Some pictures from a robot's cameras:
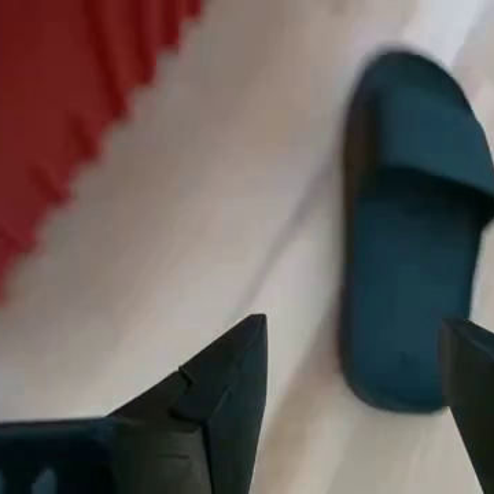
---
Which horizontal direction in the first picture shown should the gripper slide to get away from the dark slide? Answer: left
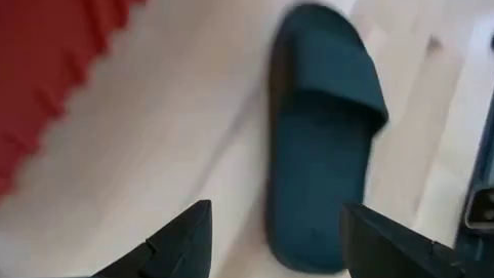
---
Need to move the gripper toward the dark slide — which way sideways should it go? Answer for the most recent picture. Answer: right
